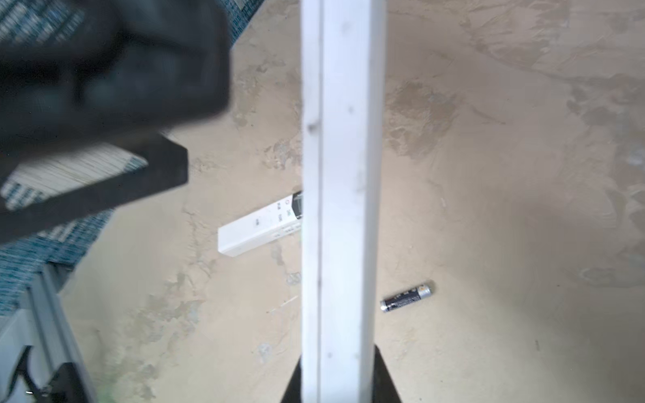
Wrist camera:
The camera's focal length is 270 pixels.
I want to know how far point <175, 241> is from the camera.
Somewhere near 38.2 centimetres.
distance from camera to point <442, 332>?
Depth: 20.5 centimetres.
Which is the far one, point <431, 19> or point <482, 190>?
Point <431, 19> is further.
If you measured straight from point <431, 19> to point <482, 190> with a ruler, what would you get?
Close to 22.2 centimetres.
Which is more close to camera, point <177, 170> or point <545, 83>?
The nearer one is point <177, 170>.
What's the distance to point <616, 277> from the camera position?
About 17.1 centimetres.
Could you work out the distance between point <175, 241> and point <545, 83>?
Roughly 45.1 centimetres in a straight line.
